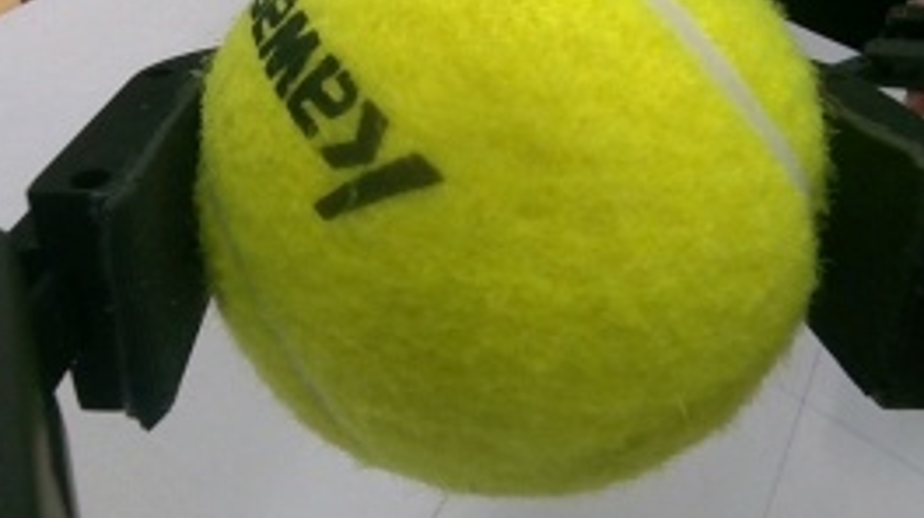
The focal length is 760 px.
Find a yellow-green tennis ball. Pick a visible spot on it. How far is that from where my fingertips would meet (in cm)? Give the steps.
Where the fingertips would meet: pixel (471, 135), depth ≈ 10.8 cm
Yellow-green tennis ball: pixel (512, 180), depth ≈ 5.0 cm
Ahead = object depth - fingertip depth = 5.0 - 10.8 = -5.8 cm
Right of the fingertips ≈ 0.0 cm
Down from the fingertips ≈ 0.5 cm
Total distance = √(ahead² + right² + down²) = √((-5.8)² + 0.0² + 0.5²) = 5.8 cm
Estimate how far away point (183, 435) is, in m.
0.245
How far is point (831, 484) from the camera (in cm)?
26.8
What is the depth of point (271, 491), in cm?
23.8
